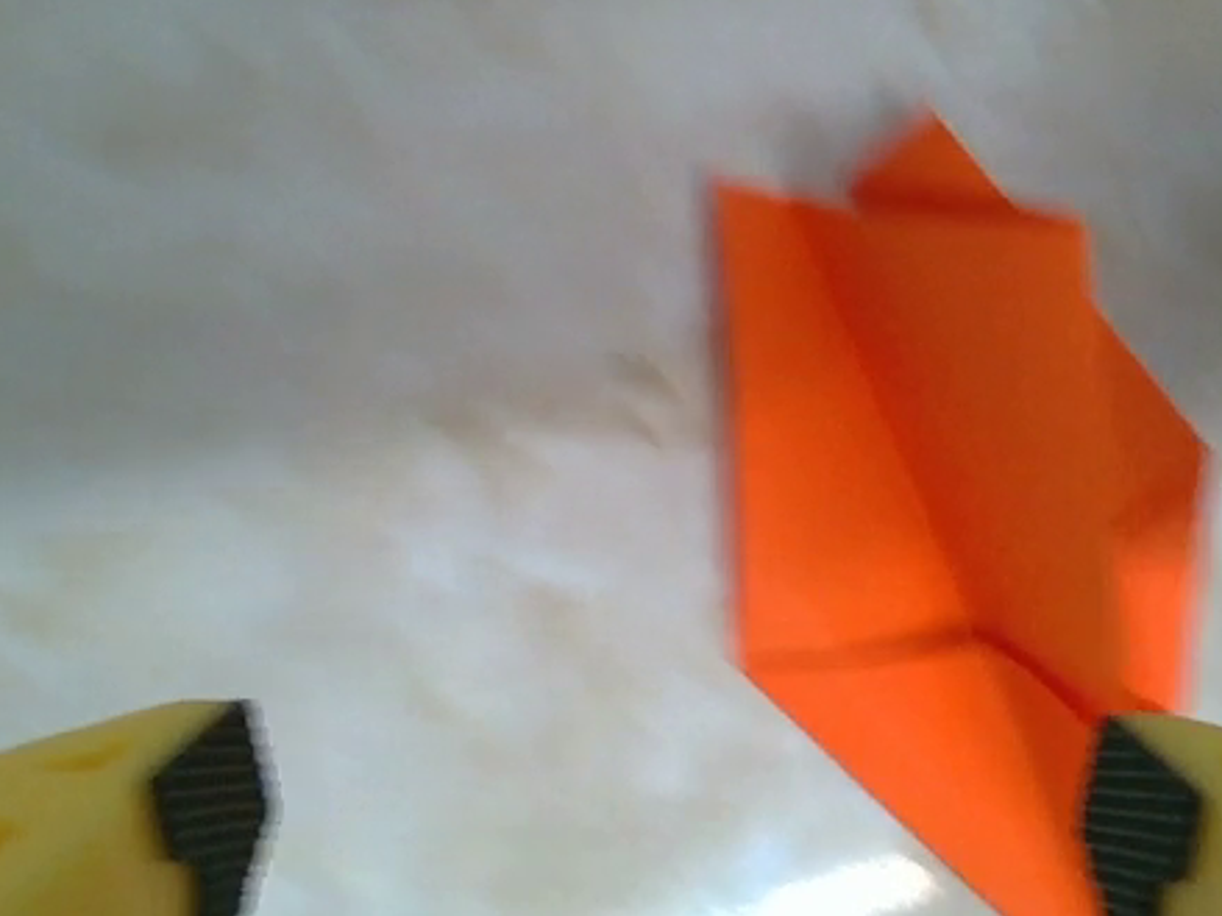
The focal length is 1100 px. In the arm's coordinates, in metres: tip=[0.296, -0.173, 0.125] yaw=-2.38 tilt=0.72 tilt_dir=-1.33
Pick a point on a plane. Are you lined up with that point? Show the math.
Plane: pixel (933, 477)
Spot straight below the gripper: (415, 639)
Gap right in the picture ~ 0.105 m
Gap up in the picture ~ 0.032 m
Picture right, in the arm's axes = (cos(yaw), sin(yaw)) = (cos(-2.38), sin(-2.38)) = (-0.724, -0.690)
Picture up, in the arm's axes = (-sin(yaw), cos(yaw)) = (0.690, -0.724)
Move = gap right * picture right + gap up * picture up = 0.105 * (-0.724, -0.690) + 0.032 * (0.690, -0.724) = (-0.054, -0.096) m
Goal = tip + move = (0.296, -0.173) + (-0.054, -0.096) = (0.242, -0.269) m
Distance to move = sqrt((-0.054)**2 + (-0.096)**2) = 0.110 m
Lined up (within 0.02 m)? 0.110 >= 0.02, so no
